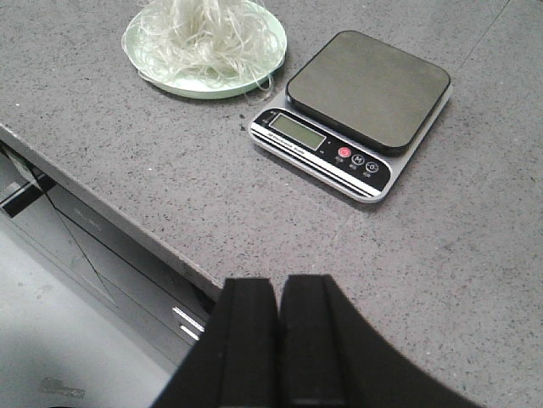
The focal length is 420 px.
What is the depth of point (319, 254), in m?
0.354
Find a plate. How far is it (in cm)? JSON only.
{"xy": [187, 87], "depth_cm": 44.4}
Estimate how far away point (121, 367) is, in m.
1.114
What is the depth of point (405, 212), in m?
0.386
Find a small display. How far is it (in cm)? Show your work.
Position in the image: (283, 123)
Edge pixels: (275, 119), (320, 144)
Span in pixels = sqrt((320 - 275)^2 + (144 - 119)^2) = 51 px
True span: about 5.2 cm
Depth = focal length * true span / span in pixels = 420 * 5.2 / 51 = 42.8 cm
